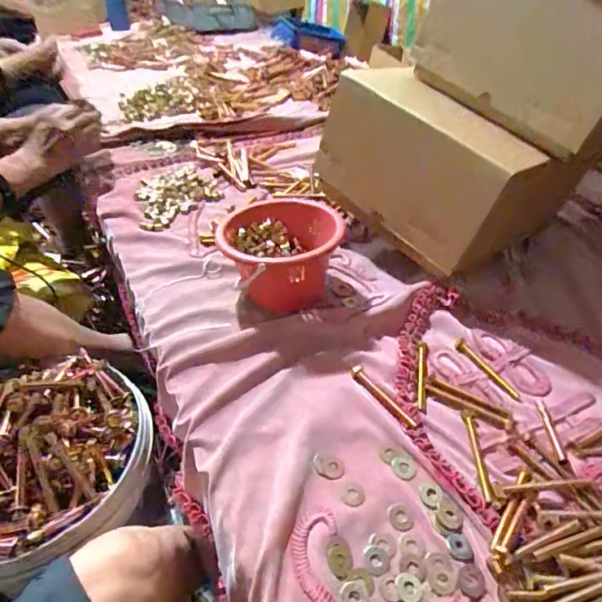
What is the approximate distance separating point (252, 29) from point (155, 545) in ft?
5.753

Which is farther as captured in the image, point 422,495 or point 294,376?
point 294,376

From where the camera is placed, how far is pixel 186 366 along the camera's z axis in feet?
1.986

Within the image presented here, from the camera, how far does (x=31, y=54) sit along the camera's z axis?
1.374 metres

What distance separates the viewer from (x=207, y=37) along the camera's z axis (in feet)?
5.574

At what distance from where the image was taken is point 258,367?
0.604m

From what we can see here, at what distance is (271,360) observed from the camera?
608 millimetres

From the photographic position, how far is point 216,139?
3.445ft

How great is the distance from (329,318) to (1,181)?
0.667 meters

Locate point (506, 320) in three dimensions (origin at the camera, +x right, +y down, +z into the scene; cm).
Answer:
(31.1, 3.0, 70.5)

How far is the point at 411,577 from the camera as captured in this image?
1.437ft

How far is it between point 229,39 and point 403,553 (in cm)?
174.0

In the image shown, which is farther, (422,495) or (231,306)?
(231,306)

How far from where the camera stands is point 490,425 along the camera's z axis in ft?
1.803

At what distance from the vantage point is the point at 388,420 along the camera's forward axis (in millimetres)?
551

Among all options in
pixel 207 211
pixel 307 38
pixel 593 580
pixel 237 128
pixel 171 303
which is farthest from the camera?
pixel 307 38

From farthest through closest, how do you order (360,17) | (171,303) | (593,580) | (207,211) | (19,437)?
(360,17) > (207,211) > (171,303) > (19,437) > (593,580)

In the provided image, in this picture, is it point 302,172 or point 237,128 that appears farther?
point 237,128

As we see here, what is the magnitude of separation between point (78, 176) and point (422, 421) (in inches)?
31.32

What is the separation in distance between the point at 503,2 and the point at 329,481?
0.711 metres

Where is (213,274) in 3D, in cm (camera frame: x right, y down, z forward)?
(-13.7, -4.1, 72.9)

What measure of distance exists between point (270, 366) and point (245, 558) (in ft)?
0.751

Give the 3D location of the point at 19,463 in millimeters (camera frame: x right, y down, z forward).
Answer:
(-349, 201, 578)
